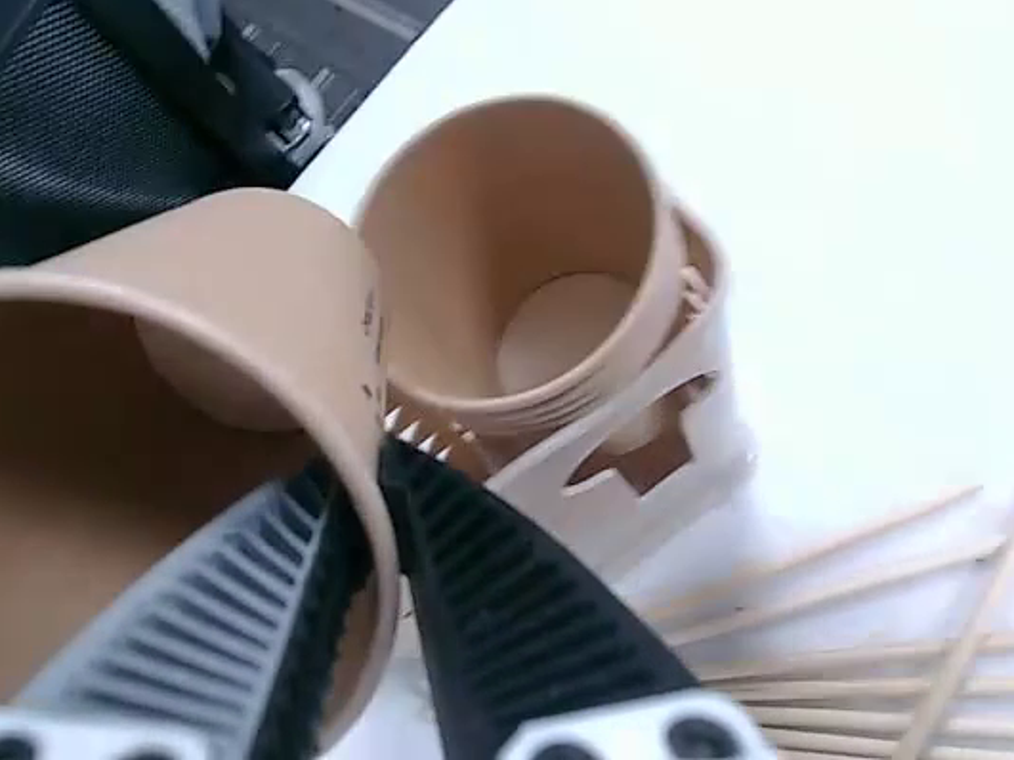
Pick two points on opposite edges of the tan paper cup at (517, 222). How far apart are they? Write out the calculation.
True size: about 7.6 cm
Edge pixels: (492, 101), (559, 425)
Size in the image = sqrt((559 - 492)^2 + (425 - 101)^2) = 331 px
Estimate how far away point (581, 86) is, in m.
0.410
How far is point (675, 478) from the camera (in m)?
0.274
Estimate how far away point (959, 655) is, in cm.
27.2
